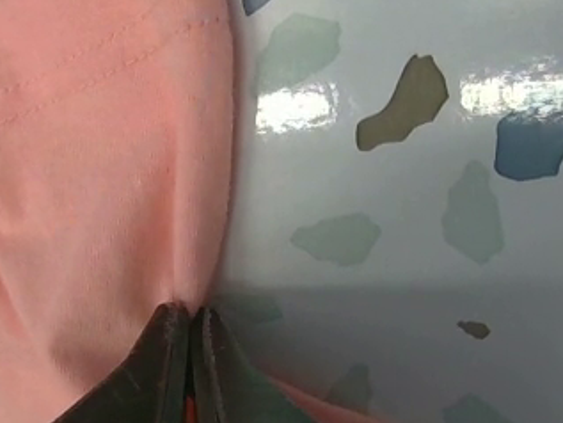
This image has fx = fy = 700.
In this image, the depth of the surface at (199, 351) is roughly 0.114m.
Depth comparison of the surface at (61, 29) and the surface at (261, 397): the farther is the surface at (61, 29).
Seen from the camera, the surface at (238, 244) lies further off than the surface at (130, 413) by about 0.060m.
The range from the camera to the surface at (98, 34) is 0.144m.
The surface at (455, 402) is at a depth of 0.131m.
